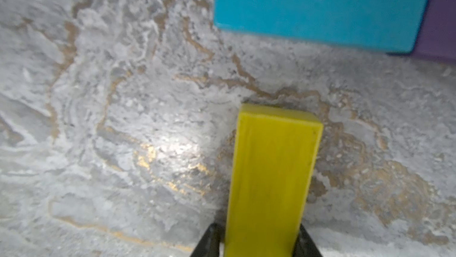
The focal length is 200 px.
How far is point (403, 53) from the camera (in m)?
0.065
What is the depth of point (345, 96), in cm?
8.1
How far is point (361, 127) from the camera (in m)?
0.085
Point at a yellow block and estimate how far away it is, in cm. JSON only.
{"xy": [279, 135], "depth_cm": 6.9}
